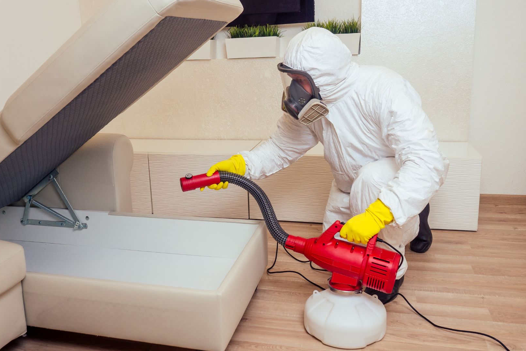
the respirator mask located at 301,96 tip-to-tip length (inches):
10.1
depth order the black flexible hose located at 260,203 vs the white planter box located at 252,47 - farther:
white planter box
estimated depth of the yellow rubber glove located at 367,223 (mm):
2383
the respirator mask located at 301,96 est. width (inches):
6.1
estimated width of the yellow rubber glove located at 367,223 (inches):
3.5
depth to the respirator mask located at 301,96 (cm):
255.5
